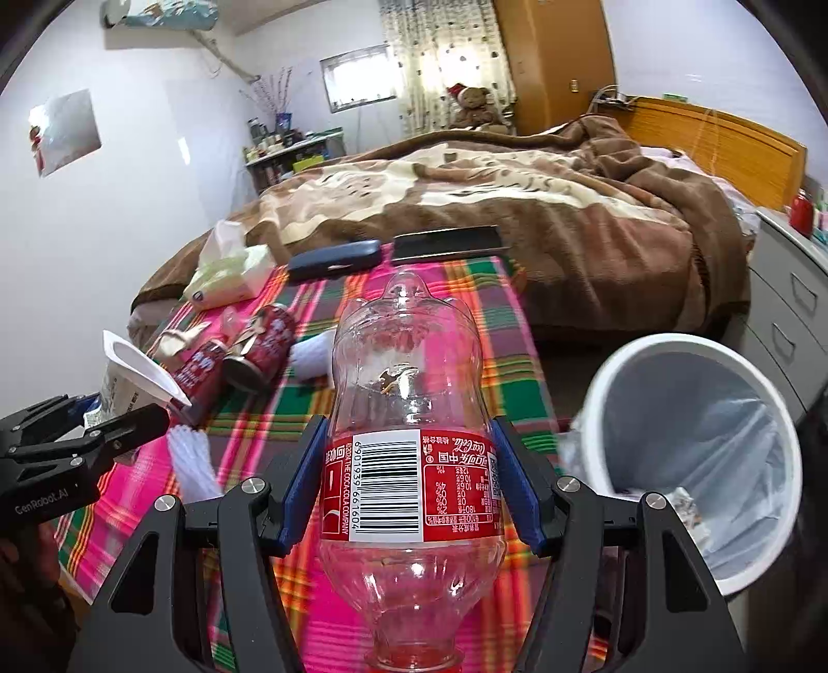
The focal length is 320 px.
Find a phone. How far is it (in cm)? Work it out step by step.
Pixel: (467, 242)
Edge pixels: (392, 250), (501, 239)
Apparent span = √((501 − 392)² + (250 − 239)²) = 110 px
True span ≈ 15.0 cm
Depth = focal length × true span / apparent span = 320 × 15.0 / 110 = 43.6 cm
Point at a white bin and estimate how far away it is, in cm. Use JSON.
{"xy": [677, 410], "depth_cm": 23.3}
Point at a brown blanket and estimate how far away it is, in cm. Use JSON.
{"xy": [622, 242], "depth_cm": 52.2}
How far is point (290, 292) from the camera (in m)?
0.421
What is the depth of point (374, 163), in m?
1.267
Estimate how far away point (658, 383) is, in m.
0.235
